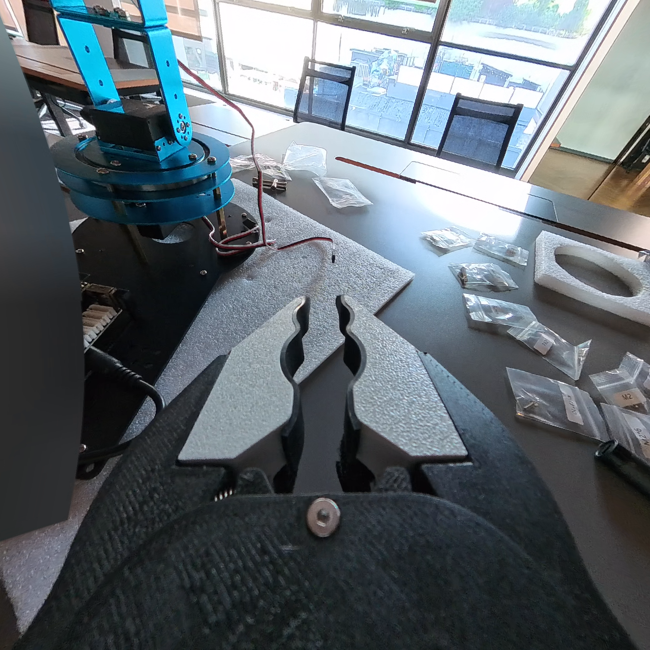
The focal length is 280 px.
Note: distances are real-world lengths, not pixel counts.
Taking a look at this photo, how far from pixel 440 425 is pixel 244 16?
4578mm

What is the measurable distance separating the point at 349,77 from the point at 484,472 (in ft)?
9.04

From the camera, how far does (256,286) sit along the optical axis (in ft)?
0.79

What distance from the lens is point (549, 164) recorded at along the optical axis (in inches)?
127.19

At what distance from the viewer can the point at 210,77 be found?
357.1cm

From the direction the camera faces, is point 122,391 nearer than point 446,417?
No

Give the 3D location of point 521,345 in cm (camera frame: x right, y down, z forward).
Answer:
(16.7, 1.7, 23.6)

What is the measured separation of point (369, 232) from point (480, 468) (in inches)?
12.00

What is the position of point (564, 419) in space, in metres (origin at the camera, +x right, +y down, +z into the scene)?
(0.163, 0.065, 0.191)

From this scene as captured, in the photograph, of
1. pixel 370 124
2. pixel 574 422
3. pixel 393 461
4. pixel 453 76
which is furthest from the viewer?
pixel 370 124

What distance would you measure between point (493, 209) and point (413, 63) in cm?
331.4

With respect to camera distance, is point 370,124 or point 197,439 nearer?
point 197,439

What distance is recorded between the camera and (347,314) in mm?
120

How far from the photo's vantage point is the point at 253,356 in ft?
0.31

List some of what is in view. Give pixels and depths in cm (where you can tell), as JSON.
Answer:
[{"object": "white foam ring", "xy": [558, 277]}, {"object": "grey foam sheet", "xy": [283, 277], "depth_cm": 25.3}]

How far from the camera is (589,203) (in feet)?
1.64

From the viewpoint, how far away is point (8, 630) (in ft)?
0.34

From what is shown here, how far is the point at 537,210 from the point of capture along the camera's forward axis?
44.5 cm
